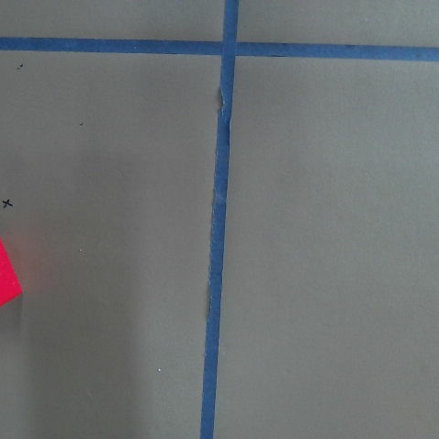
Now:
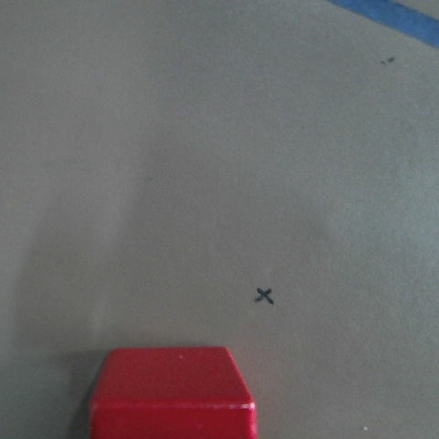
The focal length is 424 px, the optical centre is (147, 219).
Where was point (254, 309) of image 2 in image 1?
[4, 212]
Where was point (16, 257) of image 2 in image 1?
out of view
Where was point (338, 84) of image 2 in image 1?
[1, 87]
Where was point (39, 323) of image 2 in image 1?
out of view
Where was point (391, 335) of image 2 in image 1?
[74, 199]
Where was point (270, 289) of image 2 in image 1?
[8, 199]
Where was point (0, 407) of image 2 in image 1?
out of view
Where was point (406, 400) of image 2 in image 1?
[95, 229]
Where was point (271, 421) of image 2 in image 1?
[34, 264]
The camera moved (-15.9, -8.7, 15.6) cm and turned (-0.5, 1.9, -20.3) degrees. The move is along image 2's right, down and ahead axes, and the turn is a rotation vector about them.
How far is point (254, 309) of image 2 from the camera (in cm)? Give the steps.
In image 1: (4, 212)
Lens distortion: small
With the camera's turn undone = (4, 212) rotated by (0.5, -1.9, 20.3) degrees = (0, 156)
Disparity in x = 0 − 254 = -254 px
Pixels from centre = 0 − 147 = -147 px
Depth = (focal length × move right − pixels from centre × move ahead) / disparity = (424 × (-15.9) − (-147) × 15.6) / (-254) = (-6741.6 − (-2293.2)) / (-254) = -4448.4 / (-254) = 17.5 cm
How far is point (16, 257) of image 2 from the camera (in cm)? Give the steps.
In image 1: out of view, so can't triangulate
Depth by eye ≈ 17.9 cm
